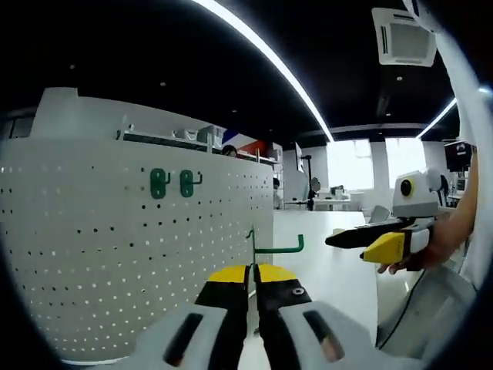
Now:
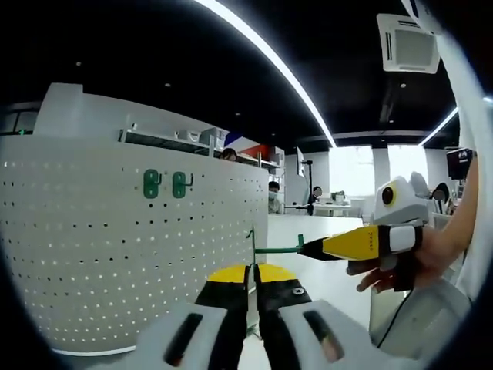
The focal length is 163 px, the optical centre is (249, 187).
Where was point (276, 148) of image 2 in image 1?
[273, 144]
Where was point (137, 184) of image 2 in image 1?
[143, 184]
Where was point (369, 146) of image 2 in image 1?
[366, 140]
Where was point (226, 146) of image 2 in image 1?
[223, 143]
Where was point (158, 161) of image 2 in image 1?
[163, 159]
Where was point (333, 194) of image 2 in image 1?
[332, 189]
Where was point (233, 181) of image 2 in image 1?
[239, 178]
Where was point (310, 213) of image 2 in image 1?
[311, 209]
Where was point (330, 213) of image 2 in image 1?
[329, 207]
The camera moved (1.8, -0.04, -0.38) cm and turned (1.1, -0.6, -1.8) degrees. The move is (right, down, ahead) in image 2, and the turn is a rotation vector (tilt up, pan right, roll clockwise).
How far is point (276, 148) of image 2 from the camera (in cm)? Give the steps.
In image 1: (273, 144)
Lens distortion: small
Without the rotation = (273, 144) rotated by (-1.1, 0.6, 1.8) degrees = (276, 148)
Disparity in x = 276 - 276 = 0 px, too small to triangulate
Estimated depth: about 514.2 cm
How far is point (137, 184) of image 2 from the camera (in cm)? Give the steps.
In image 1: (143, 184)
Lens distortion: too large to triangulate
Estimated depth: about 19.7 cm
